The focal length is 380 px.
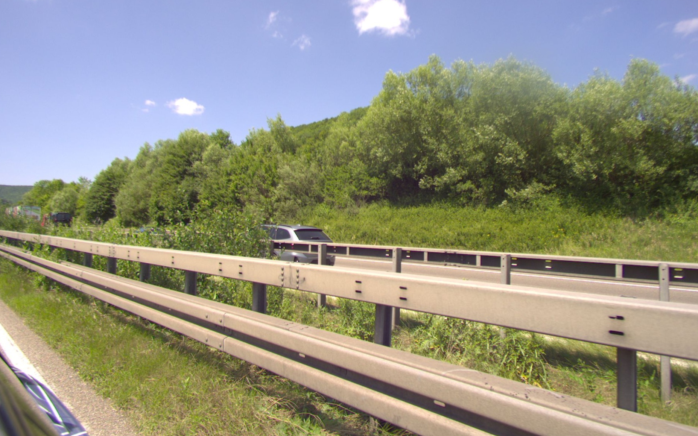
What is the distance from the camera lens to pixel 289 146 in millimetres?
44719

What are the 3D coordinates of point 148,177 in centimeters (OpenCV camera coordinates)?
(-3352, -657, 6226)

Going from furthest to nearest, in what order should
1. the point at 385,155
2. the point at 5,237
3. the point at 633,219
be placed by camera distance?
the point at 385,155 → the point at 633,219 → the point at 5,237

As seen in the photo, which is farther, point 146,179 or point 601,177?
point 146,179

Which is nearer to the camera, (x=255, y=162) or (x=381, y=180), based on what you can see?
(x=381, y=180)

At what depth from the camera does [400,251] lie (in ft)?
15.5

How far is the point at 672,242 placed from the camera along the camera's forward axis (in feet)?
59.3

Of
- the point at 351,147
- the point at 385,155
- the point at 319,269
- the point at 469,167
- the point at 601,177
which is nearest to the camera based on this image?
the point at 319,269

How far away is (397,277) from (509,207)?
51.0ft

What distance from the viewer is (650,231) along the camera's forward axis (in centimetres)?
1941

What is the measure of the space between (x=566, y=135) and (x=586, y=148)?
4.46ft

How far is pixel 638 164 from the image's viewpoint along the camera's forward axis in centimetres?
1959

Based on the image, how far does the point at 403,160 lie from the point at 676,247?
680 inches

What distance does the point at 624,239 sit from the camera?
19.6 m

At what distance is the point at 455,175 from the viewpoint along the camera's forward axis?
25.9 meters

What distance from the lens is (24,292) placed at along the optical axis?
23.5 feet

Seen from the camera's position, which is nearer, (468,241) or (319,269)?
(319,269)

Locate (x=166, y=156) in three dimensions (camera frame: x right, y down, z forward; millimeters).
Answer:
(-27053, -8889, 55275)

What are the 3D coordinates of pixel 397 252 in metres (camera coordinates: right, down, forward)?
(0.60, 0.41, 4.67)

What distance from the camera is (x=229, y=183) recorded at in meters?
43.2

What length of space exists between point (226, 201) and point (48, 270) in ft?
116

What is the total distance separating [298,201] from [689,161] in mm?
28193

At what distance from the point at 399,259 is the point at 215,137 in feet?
182
